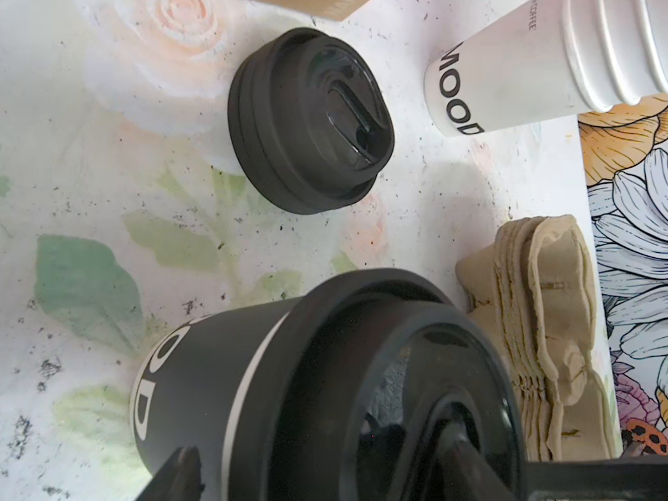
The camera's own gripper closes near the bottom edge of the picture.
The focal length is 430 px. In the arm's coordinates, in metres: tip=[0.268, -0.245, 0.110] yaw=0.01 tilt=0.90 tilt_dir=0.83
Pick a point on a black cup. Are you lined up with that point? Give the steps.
Black cup: at (310, 393)
Spot straight below the gripper: (325, 471)
Gap right in the image ≈ -0.011 m
Gap up in the image ≈ 0.018 m
Image right, in the arm's axes = (cos(yaw), sin(yaw)) = (cos(0.01), sin(0.01)) = (1.000, 0.010)
Image up, in the arm's axes = (-sin(yaw), cos(yaw)) = (-0.010, 1.000)
Move = gap right × image right + gap up × image up = -0.011 × (1.000, 0.010) + 0.018 × (-0.010, 1.000) = (-0.011, 0.018) m
New position = tip + move = (0.268, -0.245) + (-0.011, 0.018) = (0.257, -0.227) m
Distance to move = √((-0.011)² + 0.018²) = 0.021 m
Lined up (within 0.02 m)? 0.021 ≥ 0.02, so no
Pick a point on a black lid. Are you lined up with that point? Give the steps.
Black lid: at (310, 129)
Spot straight below the gripper: (325, 471)
Gap right in the image ≈ 0.052 m (as if seen from straight overhead; perspective puts the point's pixel left of the landing spot)
Gap up in the image ≈ 0.106 m
Image right, in the arm's axes = (cos(yaw), sin(yaw)) = (cos(0.01), sin(0.01)) = (1.000, 0.010)
Image up, in the arm's axes = (-sin(yaw), cos(yaw)) = (-0.010, 1.000)
Move = gap right × image right + gap up × image up = 0.052 × (1.000, 0.010) + 0.106 × (-0.010, 1.000) = (0.051, 0.107) m
New position = tip + move = (0.268, -0.245) + (0.051, 0.107) = (0.319, -0.138) m
Distance to move = √(0.051² + 0.107²) = 0.119 m
Lined up (within 0.02 m)? 0.119 ≥ 0.02, so no
